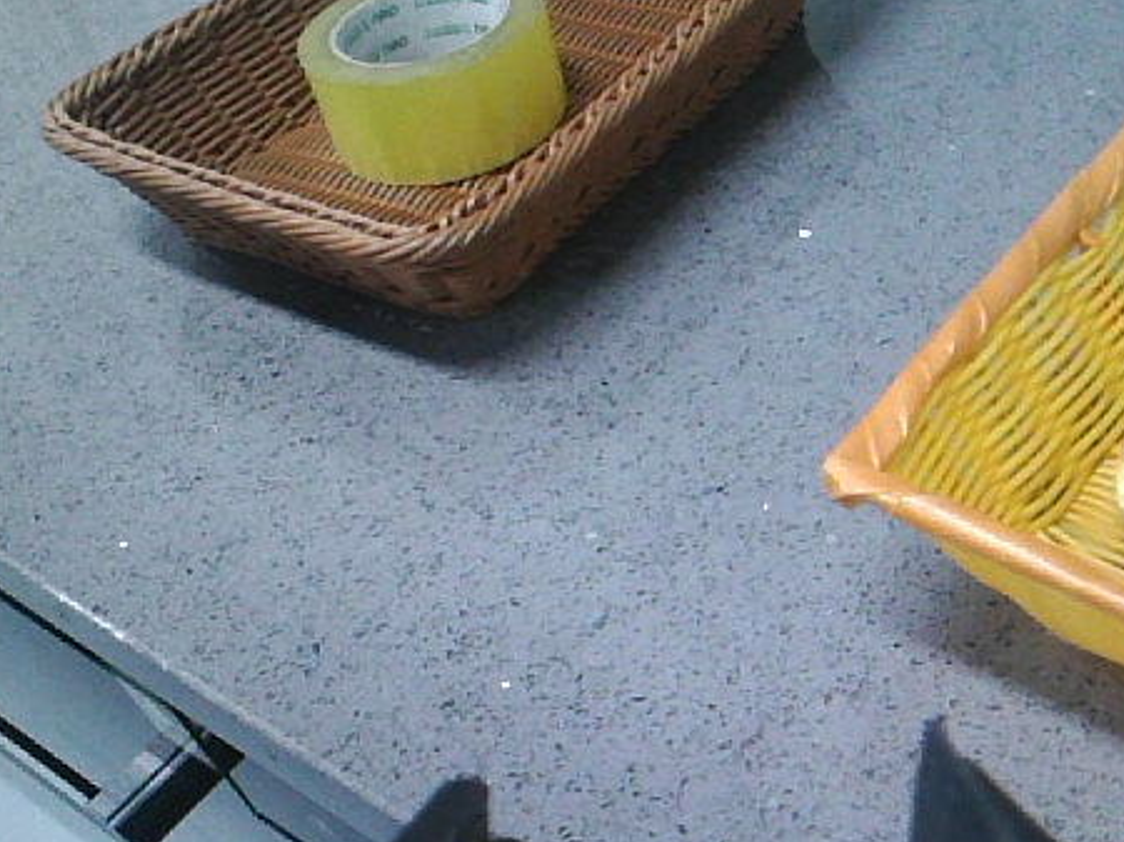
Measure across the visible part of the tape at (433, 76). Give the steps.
Physical size: about 10.5 cm
Edges: (318, 104), (553, 45)
Apparent size = sqrt((553 - 318)^2 + (104 - 45)^2) = 242 px
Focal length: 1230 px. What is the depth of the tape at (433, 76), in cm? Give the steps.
Depth = focal length * physical size / apparent size = 1230 * 10.5 / 242 = 53.4 cm
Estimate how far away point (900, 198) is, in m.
0.518
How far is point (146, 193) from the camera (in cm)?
51.3
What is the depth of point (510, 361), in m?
0.478
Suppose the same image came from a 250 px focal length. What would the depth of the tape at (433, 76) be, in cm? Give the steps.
Depth = focal length * physical size / apparent size = 250 * 10.5 / 242 = 10.8 cm
